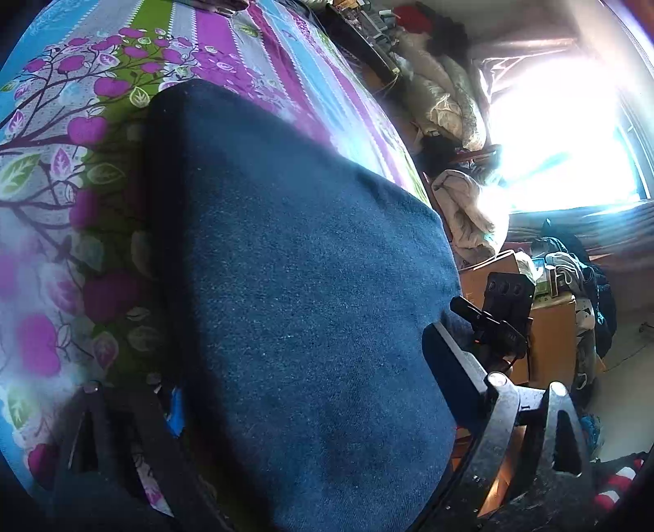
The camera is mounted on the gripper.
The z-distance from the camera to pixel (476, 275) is 34.4 in.
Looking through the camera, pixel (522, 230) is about 44.5 in away.
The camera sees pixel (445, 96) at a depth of 43.1 in.
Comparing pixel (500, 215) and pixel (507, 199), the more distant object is pixel (507, 199).
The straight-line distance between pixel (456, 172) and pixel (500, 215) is 12.4 in.
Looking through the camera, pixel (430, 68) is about 43.4 in away.
